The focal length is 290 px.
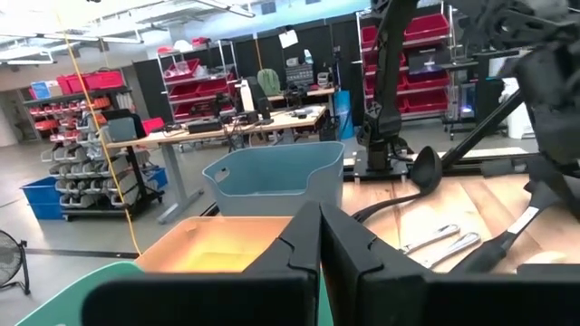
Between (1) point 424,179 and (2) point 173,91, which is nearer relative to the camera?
(1) point 424,179

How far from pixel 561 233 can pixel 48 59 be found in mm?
6104

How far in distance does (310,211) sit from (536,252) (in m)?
0.47

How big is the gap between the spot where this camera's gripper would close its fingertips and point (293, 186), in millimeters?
594

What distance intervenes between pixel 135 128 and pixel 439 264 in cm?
272.8

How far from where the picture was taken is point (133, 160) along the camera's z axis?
2953 millimetres

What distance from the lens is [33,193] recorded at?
3.10 m

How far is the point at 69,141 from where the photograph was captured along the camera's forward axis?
2.88 metres

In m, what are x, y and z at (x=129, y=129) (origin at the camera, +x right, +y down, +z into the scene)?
(-1.433, -0.316, 2.563)

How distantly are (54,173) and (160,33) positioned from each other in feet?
9.93

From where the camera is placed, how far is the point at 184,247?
1.664 ft

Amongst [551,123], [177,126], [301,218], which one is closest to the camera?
[301,218]

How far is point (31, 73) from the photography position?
4435 millimetres

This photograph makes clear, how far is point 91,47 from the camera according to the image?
479.3 cm

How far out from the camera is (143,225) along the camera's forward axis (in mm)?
2732

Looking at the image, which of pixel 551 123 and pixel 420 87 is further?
pixel 420 87

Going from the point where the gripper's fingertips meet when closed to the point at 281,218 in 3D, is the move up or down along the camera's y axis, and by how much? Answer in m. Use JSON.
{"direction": "down", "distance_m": 0.067}

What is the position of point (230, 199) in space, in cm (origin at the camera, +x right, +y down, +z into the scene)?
(-11.8, 6.5, 56.1)

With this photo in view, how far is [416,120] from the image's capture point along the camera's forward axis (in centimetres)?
431.9

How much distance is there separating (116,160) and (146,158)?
48.1 centimetres

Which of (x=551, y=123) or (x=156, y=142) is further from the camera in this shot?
(x=156, y=142)

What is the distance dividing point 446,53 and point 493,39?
4.00 meters

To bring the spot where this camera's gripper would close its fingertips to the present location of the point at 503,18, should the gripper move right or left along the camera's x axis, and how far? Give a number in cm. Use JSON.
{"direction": "right", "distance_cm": 24.7}

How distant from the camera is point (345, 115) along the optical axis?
390.2cm

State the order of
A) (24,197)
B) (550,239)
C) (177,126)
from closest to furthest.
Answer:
1. (550,239)
2. (177,126)
3. (24,197)

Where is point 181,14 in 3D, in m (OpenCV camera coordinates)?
(-1.798, -2.471, 4.735)

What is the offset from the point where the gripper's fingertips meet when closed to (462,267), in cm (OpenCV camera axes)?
(20.6, 11.0, 26.0)
